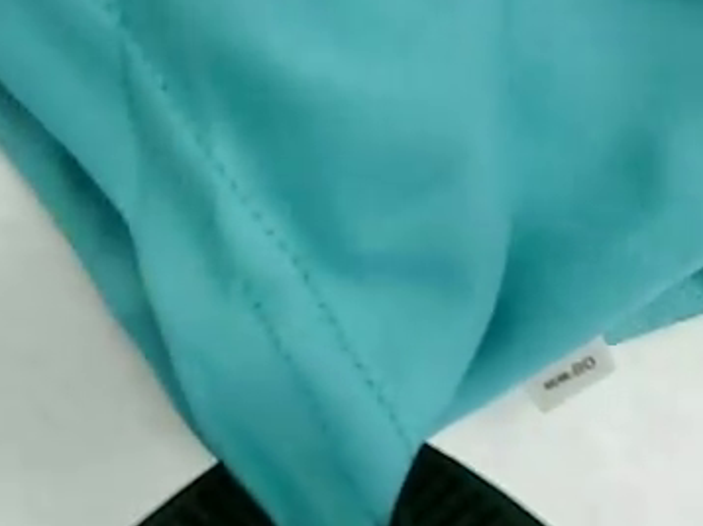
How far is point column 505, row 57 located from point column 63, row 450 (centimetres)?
10.7 centimetres
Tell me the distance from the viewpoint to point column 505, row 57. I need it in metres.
0.133 metres
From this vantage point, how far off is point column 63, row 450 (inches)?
6.6 inches
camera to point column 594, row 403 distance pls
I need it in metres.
0.160 metres
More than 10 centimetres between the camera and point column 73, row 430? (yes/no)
yes
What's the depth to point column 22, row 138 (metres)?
0.143 metres
